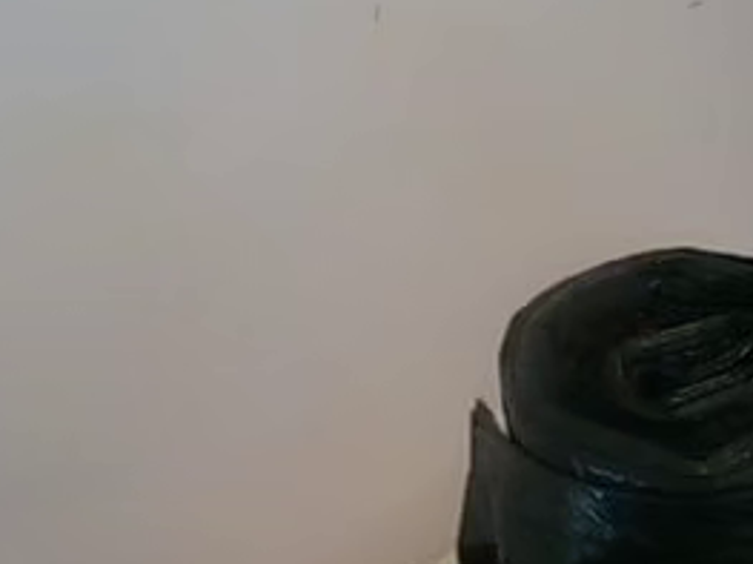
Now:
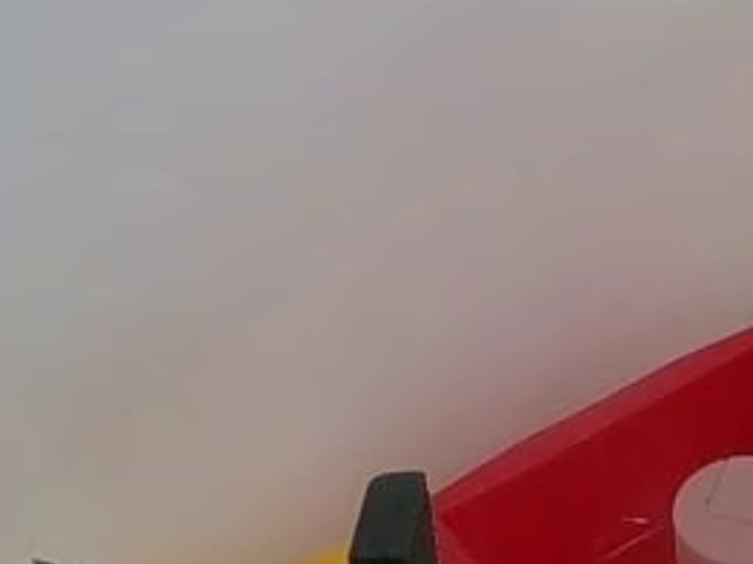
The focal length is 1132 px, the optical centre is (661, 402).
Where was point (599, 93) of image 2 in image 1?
out of view
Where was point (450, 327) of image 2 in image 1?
out of view
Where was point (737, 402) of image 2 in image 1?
out of view
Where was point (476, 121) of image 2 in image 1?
out of view
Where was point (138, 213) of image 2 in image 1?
out of view
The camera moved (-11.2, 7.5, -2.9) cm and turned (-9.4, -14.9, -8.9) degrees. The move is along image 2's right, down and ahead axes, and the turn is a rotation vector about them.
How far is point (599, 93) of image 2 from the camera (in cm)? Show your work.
Match in image 1: out of view, so can't triangulate
Depth: about 43.5 cm
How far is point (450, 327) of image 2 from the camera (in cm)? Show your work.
Match in image 1: out of view, so can't triangulate
Depth: about 44.8 cm
